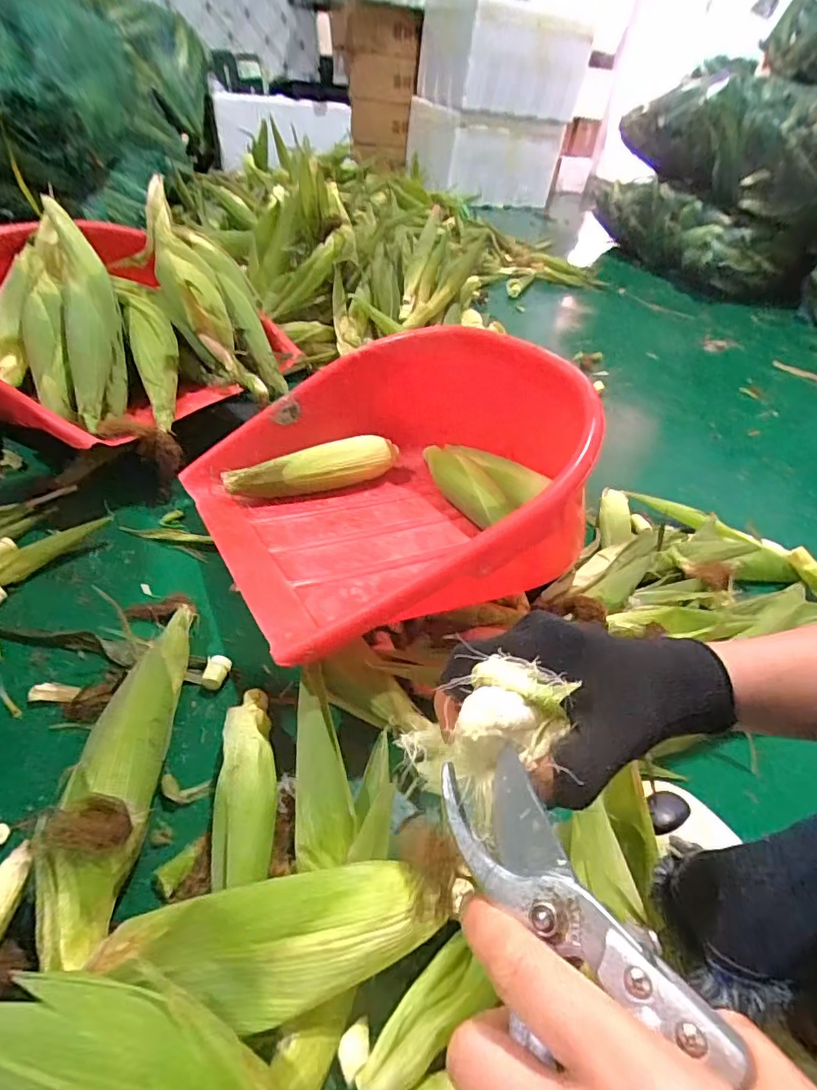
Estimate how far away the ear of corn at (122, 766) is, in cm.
47.5
